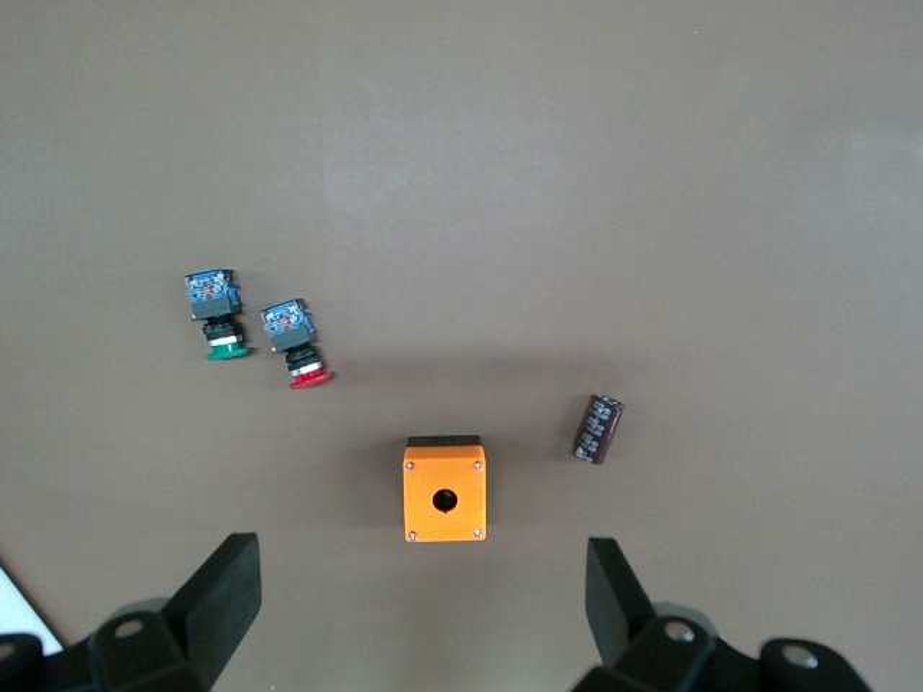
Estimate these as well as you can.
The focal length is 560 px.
To bring the green button seen at [218, 315] to the middle of the view, should the viewport pan right or left?
Options: right | left
left
If a left-to-right scan line sweeps across the photo, does it pass the gripper after or before the green button seen at [218, 315]?
Options: after | before
after
Seen from the camera, would moving leftward make the gripper's sideways miss of the red button seen at [296, 343] worse?
Options: no | yes
no
